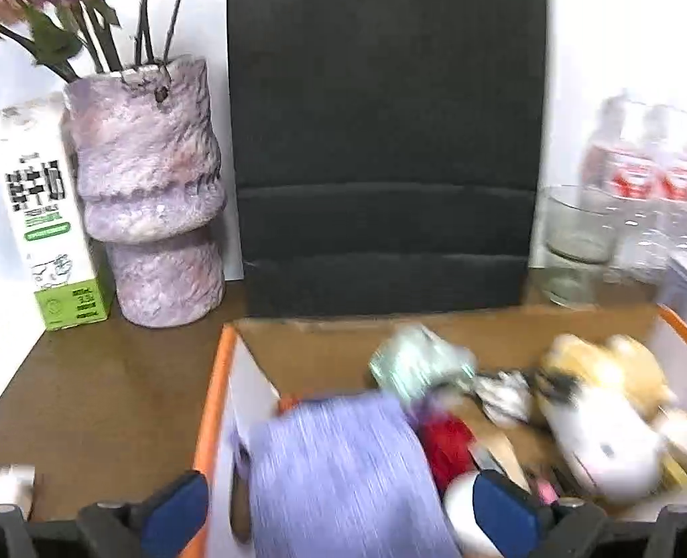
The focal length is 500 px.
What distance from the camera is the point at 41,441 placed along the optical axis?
315 millimetres

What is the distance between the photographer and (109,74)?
1.079ft

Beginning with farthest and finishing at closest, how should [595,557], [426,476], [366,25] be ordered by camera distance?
[366,25] > [426,476] > [595,557]

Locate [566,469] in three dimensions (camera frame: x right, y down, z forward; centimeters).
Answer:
(12.6, 10.3, 24.6)

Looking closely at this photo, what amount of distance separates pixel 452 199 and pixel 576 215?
0.393 ft

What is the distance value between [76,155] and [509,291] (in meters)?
0.396

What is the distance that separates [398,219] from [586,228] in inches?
6.86

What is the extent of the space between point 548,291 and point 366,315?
191mm

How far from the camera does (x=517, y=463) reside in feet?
0.915

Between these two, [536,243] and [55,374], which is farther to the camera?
[536,243]

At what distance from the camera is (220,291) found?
47.7 centimetres

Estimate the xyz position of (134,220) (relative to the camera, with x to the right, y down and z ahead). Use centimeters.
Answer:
(-16.8, -5.1, 38.0)

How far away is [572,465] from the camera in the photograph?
24.7 centimetres

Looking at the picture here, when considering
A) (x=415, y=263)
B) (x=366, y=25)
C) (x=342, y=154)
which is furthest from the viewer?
(x=415, y=263)

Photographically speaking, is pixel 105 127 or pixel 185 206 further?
pixel 185 206

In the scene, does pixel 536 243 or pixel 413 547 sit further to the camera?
pixel 536 243

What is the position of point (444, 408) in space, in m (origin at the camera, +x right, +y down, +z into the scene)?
(0.059, 0.074, 0.278)

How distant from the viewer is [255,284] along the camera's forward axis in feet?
1.396

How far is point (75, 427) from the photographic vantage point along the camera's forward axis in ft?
1.079

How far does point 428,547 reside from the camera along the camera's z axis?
0.669ft

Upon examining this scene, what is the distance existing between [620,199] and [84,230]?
0.526 metres

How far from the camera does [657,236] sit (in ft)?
1.591

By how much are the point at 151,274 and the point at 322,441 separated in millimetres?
249
